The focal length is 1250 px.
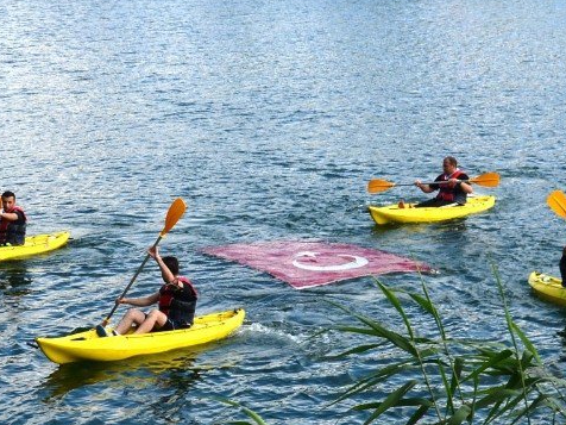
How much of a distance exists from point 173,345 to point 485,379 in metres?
3.95

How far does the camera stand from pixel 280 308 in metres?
16.1

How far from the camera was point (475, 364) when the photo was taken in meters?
9.57

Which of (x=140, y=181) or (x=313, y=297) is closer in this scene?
(x=313, y=297)

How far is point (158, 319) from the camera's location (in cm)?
1473

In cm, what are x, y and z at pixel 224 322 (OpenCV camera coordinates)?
(-70, 130, 1496)

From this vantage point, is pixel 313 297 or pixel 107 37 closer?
pixel 313 297

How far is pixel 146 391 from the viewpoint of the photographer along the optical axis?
13.7m

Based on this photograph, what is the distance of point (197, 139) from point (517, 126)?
729 centimetres

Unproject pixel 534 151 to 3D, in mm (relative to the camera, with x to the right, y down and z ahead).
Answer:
(5193, -1251, 25672)

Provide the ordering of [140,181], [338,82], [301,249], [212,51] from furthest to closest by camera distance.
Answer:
[212,51] > [338,82] > [140,181] > [301,249]

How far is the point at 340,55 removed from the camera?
41443 millimetres

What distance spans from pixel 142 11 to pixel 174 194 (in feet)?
113

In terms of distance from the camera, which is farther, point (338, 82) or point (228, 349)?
point (338, 82)

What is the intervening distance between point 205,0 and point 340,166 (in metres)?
36.3

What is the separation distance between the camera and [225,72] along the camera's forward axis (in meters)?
38.6

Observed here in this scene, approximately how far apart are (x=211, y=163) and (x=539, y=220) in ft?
25.6

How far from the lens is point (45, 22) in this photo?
52306 millimetres

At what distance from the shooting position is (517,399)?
25.4 ft

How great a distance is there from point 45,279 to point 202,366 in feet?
14.1

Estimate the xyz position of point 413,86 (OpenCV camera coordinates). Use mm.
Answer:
(3643, -3526, 34821)

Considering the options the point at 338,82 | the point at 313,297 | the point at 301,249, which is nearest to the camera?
the point at 313,297

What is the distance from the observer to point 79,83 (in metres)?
37.0
